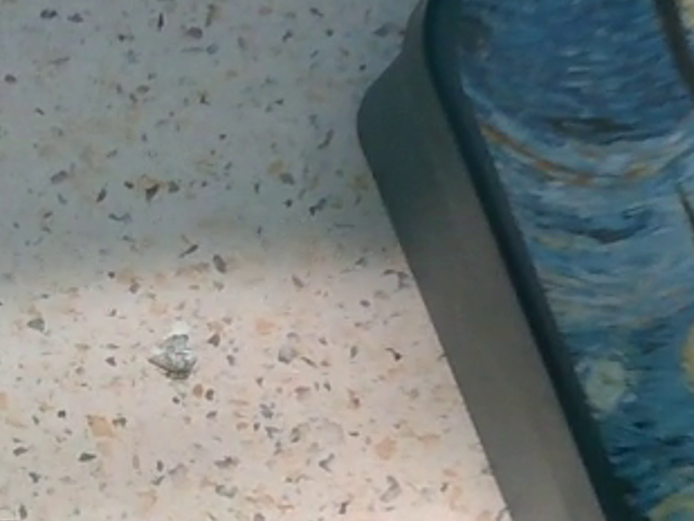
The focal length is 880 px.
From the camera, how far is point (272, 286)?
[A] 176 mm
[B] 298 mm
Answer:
A
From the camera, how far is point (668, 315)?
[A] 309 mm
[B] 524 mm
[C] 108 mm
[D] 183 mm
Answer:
C
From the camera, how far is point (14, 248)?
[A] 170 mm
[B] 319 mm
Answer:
A
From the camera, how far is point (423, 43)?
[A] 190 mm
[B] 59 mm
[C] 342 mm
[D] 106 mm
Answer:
D
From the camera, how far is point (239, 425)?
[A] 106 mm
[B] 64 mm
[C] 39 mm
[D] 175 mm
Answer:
D
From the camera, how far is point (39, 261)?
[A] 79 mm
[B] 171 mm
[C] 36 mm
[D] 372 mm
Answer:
B
